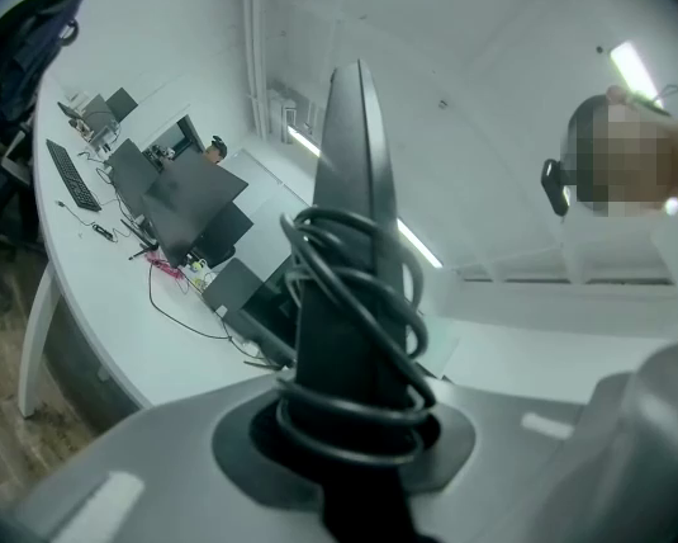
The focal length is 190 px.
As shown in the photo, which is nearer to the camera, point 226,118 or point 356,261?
point 356,261

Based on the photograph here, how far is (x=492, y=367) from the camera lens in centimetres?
219.7

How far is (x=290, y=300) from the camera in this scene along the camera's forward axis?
2.431ft

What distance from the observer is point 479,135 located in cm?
167.7

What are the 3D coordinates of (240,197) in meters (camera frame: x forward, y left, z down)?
(3.135, 1.801, -1.362)

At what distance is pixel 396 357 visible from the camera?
0.065 meters

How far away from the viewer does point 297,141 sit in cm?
355.4

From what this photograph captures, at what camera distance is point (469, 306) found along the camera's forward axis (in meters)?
3.368

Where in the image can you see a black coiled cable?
(358, 317)

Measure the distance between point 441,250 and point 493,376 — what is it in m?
2.522

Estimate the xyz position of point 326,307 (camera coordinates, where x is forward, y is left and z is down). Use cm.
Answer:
(7.5, 0.5, 1.4)

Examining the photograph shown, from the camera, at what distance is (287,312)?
73.4 cm

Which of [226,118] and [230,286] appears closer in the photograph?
[230,286]

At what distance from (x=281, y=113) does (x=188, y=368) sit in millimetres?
3976

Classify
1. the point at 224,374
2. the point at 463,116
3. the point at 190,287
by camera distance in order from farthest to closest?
the point at 463,116 → the point at 190,287 → the point at 224,374

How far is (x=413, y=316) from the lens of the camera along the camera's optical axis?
0.074 metres

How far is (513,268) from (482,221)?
113.8 cm

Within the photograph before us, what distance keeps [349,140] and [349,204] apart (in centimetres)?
4.5
